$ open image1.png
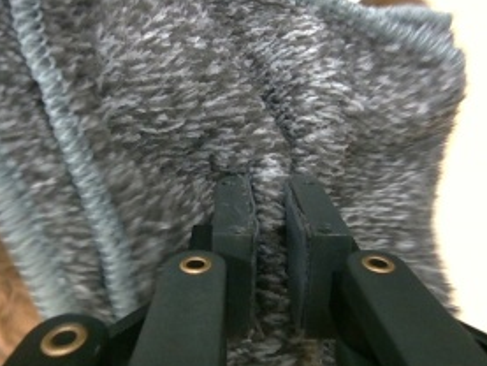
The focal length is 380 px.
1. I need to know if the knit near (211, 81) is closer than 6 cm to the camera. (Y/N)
N
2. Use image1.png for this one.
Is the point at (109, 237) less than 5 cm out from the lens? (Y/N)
N
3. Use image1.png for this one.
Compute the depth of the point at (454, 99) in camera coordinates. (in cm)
15.0
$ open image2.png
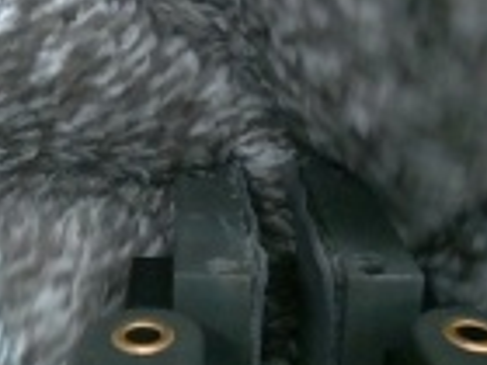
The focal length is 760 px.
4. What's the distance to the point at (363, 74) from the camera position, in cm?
9.6
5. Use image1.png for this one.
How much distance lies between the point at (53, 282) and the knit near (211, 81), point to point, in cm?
8.0
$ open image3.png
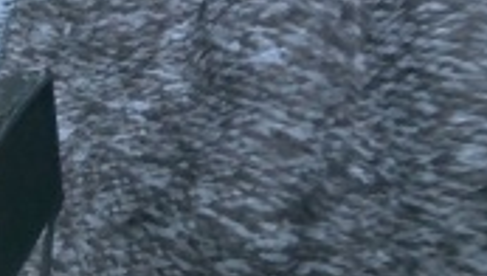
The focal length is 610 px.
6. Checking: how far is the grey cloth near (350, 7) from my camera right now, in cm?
11.3
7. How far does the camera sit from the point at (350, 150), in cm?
10.2
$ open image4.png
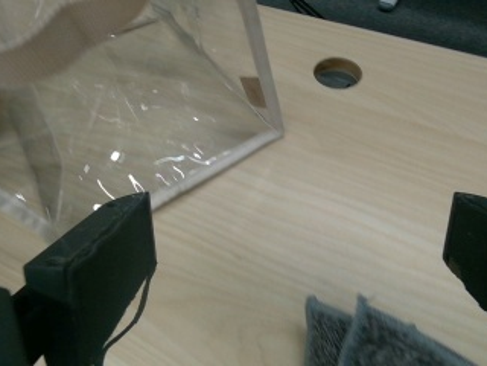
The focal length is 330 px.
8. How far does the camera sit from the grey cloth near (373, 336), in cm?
16.3
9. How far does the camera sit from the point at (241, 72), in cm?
34.1
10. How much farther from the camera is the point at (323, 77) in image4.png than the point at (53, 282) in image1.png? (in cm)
23.4
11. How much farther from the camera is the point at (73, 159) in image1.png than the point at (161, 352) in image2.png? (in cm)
4.2
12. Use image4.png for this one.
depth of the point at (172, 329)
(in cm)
21.7
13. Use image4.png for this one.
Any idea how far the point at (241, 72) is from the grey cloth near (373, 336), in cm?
27.1
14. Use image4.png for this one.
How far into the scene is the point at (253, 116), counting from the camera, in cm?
31.0
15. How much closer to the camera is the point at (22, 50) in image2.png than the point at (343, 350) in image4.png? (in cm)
5.9
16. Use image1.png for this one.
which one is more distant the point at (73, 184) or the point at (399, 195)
point at (399, 195)
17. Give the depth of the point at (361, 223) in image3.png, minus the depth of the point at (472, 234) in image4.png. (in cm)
2.5
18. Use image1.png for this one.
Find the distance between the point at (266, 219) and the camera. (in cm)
11.2
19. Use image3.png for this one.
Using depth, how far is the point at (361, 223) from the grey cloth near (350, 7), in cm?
4.0
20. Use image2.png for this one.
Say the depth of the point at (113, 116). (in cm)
10.7
